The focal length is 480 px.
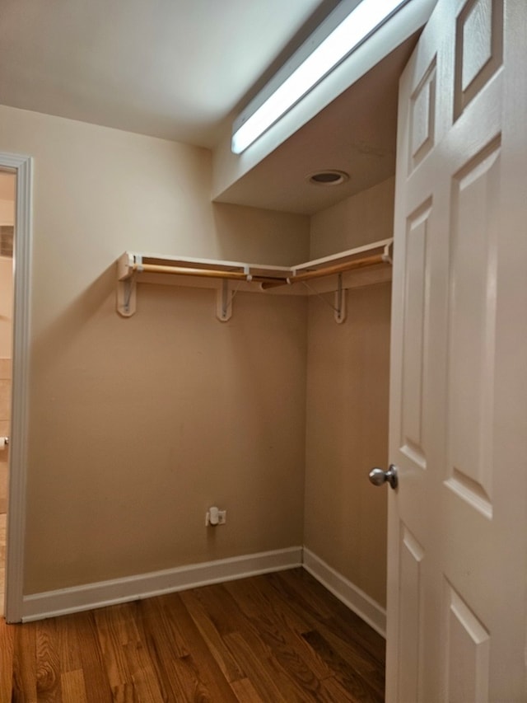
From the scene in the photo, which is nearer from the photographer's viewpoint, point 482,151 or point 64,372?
point 482,151

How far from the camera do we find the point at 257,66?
5.65 ft

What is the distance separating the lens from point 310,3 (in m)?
1.41

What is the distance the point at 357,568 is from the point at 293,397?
3.09 feet

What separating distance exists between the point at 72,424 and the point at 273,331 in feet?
3.77

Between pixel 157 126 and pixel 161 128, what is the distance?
0.02 metres

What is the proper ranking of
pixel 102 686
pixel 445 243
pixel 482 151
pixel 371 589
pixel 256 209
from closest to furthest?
pixel 482 151 < pixel 445 243 < pixel 102 686 < pixel 371 589 < pixel 256 209

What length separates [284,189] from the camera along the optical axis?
2.33 meters

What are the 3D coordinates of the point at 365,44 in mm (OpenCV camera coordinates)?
(289, -869, 1361)

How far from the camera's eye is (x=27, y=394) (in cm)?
217

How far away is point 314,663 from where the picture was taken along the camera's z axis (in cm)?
192

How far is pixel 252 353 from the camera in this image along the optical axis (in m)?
2.65

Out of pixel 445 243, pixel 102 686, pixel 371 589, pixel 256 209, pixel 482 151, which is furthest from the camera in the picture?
pixel 256 209

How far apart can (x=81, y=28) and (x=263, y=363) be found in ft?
5.54

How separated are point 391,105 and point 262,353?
57.6 inches

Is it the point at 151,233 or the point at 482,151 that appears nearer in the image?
the point at 482,151

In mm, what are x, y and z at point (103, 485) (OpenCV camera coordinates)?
(-777, 647, 2328)

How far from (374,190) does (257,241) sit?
70cm

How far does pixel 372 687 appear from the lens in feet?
5.90

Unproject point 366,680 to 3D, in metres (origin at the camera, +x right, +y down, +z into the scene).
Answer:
(0.40, 1.26, 1.84)

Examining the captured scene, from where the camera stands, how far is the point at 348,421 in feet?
7.92

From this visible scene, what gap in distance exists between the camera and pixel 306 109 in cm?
164
